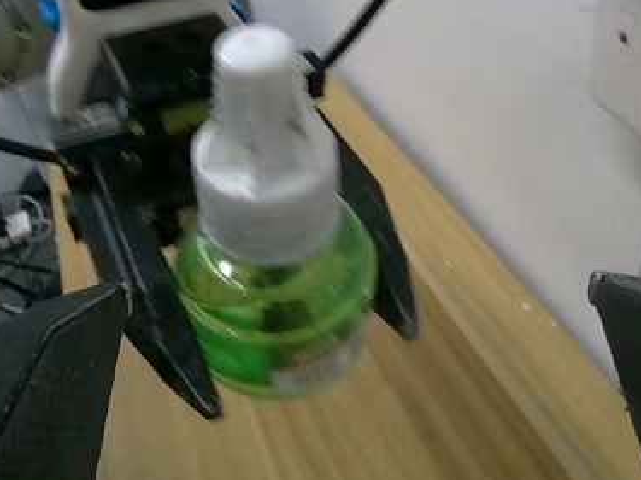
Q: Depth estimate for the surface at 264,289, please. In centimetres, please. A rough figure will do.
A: around 14cm
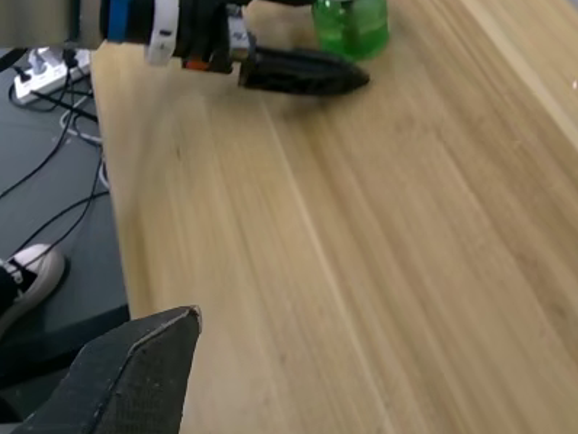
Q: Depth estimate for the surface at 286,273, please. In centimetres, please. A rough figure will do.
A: around 28cm
